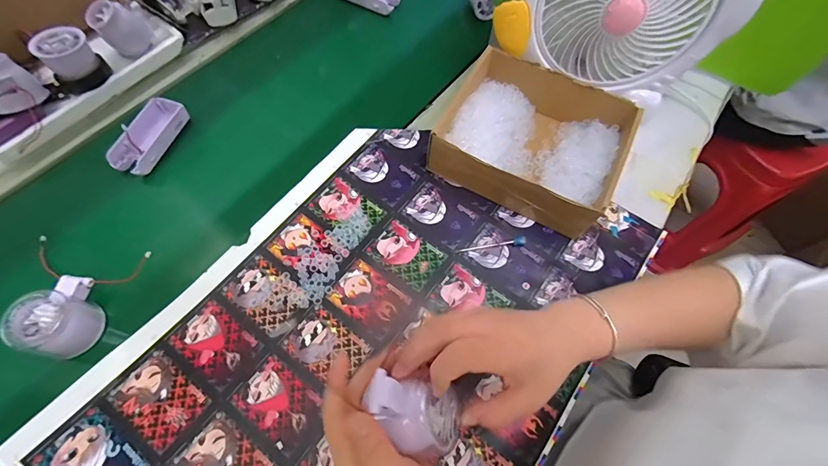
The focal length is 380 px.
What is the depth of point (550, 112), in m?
0.445
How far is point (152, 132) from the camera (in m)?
0.488
